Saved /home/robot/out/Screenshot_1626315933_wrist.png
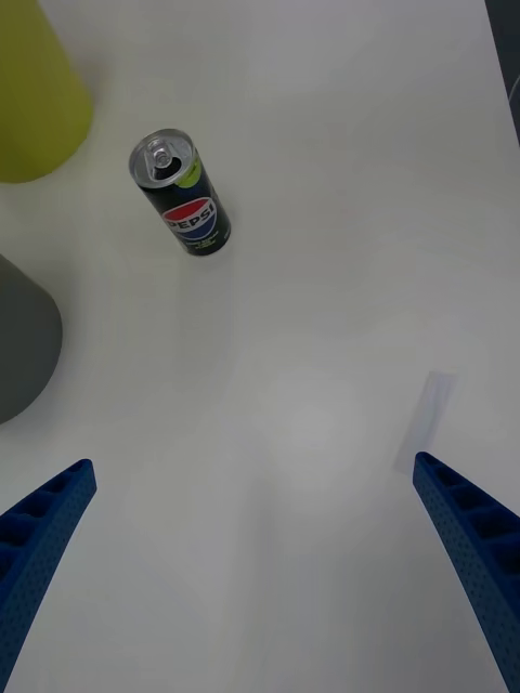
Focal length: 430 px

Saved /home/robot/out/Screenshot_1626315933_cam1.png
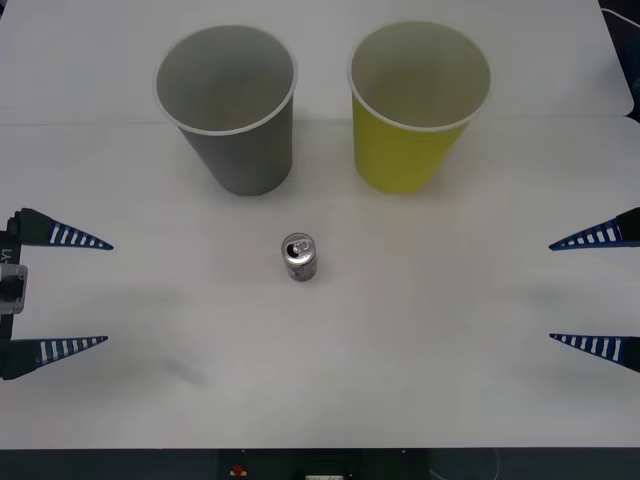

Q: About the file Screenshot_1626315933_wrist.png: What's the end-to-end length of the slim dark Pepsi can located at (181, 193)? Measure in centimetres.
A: 11.0 cm.
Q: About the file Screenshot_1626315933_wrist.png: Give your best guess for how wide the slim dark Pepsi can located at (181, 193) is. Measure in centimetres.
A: 4.8 cm.
